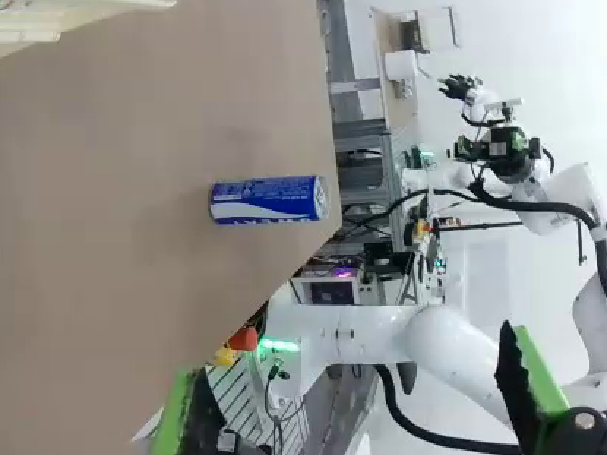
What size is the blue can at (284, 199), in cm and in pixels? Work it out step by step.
Physical span ~ 13.7 cm
Endpoints: (209, 204), (326, 197)
Apparent span = sqrt((326 - 209)**2 + (204 - 197)**2) = 117 px
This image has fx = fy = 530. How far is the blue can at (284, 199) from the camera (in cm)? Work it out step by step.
Distance = focal length * physical span / apparent span = 530 * 13.7 / 117 = 62.1 cm
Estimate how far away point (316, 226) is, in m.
0.967
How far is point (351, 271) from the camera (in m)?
3.131
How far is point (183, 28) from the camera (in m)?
0.559
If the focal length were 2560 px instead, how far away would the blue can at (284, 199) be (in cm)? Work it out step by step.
Distance = focal length * physical span / apparent span = 2560 * 13.7 / 117 = 299.8 cm
